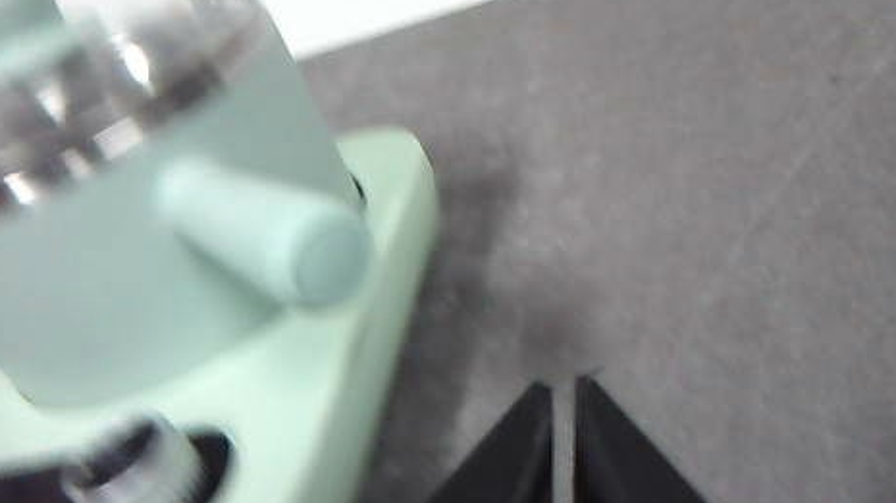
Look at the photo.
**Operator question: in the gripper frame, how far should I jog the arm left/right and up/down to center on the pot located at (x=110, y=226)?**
14.3 centimetres left and 3.6 centimetres down

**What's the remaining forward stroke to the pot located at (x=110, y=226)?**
approx. 15.2 centimetres

